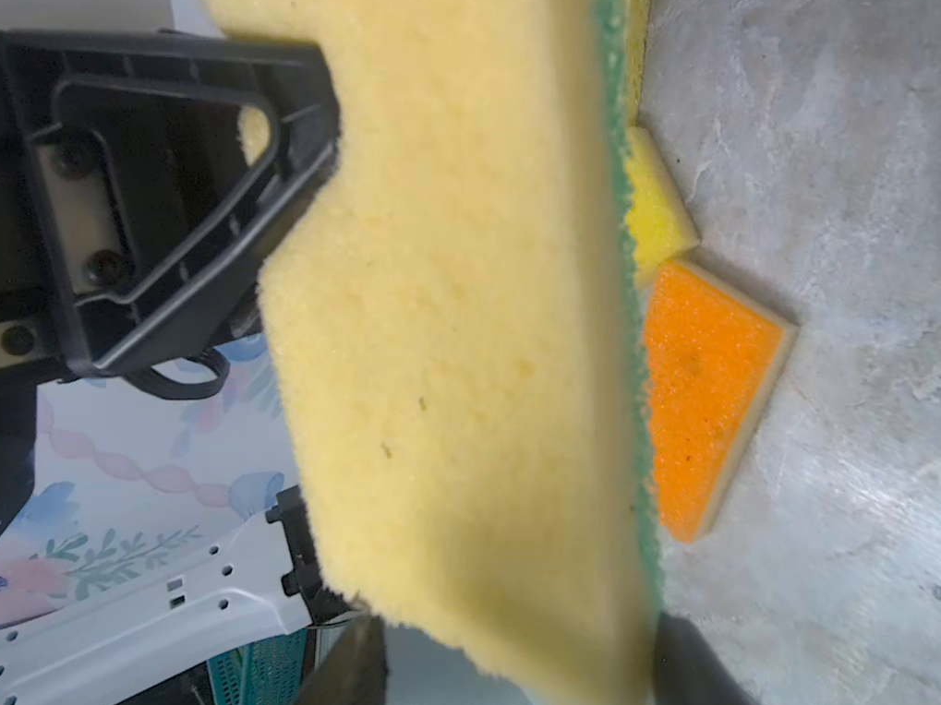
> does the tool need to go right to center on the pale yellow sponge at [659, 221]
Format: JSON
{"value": true}
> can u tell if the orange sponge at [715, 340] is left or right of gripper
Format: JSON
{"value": "right"}
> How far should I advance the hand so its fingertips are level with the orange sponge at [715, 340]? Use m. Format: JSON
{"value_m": 0.187}
